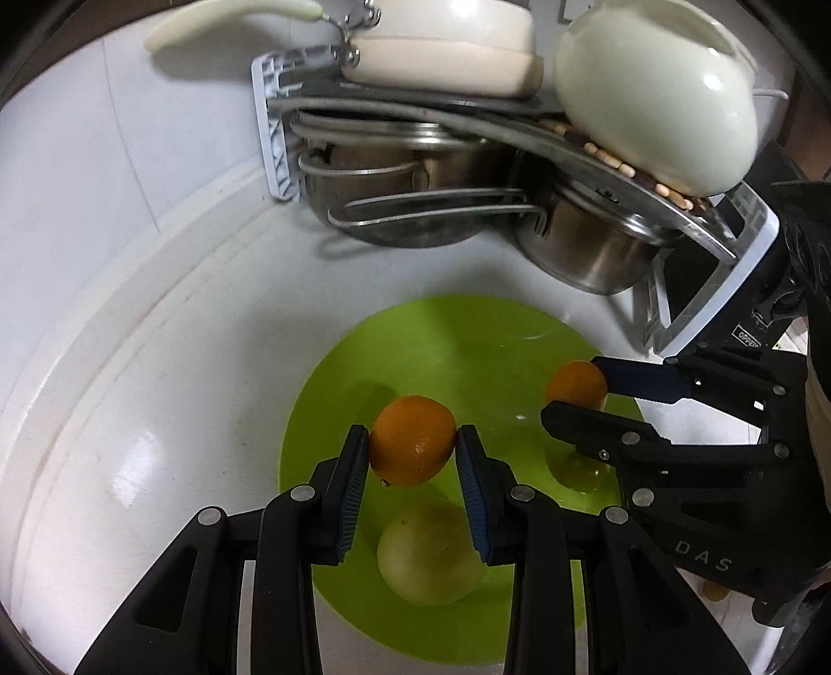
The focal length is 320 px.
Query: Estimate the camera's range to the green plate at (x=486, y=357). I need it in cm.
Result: 20.3
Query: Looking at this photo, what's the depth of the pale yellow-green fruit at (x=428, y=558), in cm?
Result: 10.2
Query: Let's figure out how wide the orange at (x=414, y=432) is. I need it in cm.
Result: 3.0
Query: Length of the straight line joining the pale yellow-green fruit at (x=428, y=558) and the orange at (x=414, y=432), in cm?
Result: 5.1
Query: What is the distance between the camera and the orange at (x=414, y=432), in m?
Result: 0.111
